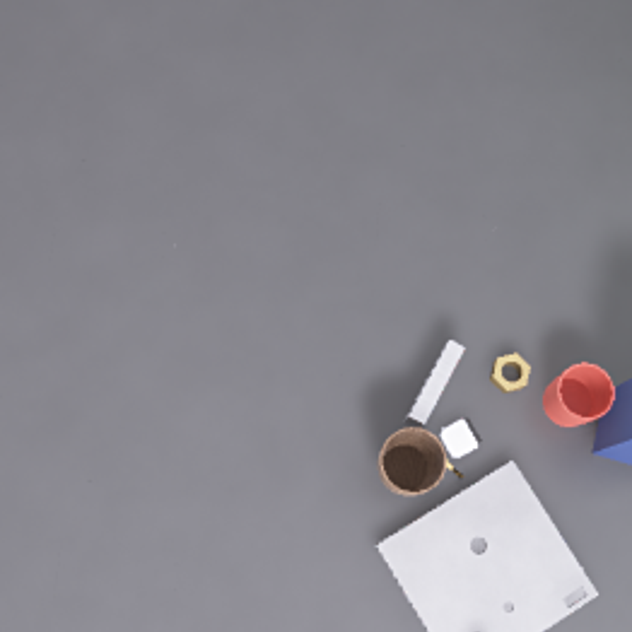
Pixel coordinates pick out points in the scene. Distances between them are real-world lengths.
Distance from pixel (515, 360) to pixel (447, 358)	3.4 inches
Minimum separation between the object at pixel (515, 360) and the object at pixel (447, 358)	1.6 inches
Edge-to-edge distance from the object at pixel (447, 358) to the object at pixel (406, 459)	0.5 inches
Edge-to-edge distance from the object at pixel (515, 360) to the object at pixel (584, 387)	1.0 inches
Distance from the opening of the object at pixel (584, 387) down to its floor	2.5 inches
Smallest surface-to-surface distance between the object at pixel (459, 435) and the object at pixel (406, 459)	0.9 inches
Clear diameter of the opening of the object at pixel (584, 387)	2.2 inches
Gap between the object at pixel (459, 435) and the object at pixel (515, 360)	2.0 inches
